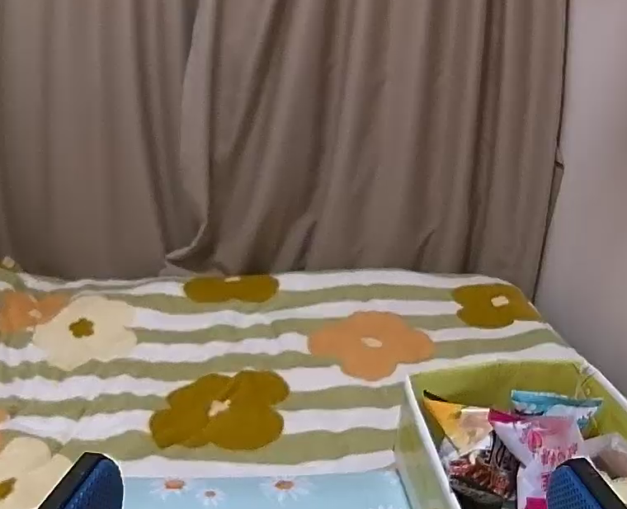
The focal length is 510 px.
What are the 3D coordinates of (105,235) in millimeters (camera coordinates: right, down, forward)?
(-683, -76, 1580)

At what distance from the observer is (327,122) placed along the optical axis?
4.940 feet

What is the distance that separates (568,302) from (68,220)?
64.07 inches

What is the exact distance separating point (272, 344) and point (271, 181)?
0.543m

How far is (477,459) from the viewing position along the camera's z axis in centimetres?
38.0

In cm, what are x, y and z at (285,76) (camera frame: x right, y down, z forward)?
(-8.4, -51.3, 140.1)

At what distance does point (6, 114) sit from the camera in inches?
55.15

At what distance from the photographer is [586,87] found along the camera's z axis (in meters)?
1.298

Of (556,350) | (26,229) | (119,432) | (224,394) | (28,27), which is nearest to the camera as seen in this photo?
(119,432)

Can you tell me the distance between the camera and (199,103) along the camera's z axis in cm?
133.0

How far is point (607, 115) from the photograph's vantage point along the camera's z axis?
1212mm

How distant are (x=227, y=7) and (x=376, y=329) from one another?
962mm

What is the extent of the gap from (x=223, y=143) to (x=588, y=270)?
3.691 ft

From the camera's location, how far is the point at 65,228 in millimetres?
1563

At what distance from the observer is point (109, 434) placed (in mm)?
846

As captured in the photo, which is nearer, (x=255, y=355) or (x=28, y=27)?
(x=255, y=355)

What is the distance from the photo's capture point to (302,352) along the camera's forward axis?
1140 mm

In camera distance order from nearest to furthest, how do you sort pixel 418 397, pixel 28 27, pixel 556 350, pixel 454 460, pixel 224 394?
pixel 454 460
pixel 418 397
pixel 224 394
pixel 556 350
pixel 28 27

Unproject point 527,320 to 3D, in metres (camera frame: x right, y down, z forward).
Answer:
(0.569, 0.166, 1.264)

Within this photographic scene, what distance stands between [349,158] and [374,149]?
0.087 metres

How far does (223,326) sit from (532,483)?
0.997 metres

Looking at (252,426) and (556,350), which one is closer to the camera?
(252,426)

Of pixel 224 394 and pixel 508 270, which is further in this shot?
pixel 508 270
